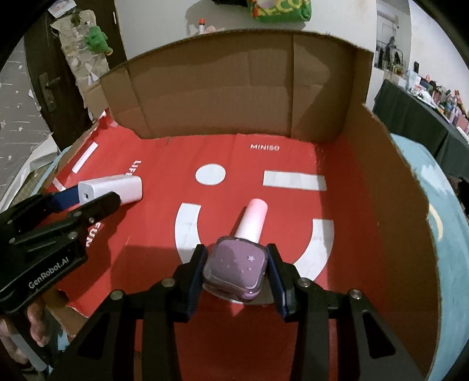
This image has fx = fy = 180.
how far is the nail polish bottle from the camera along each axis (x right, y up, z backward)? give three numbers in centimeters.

0.1, -3.3, -9.5

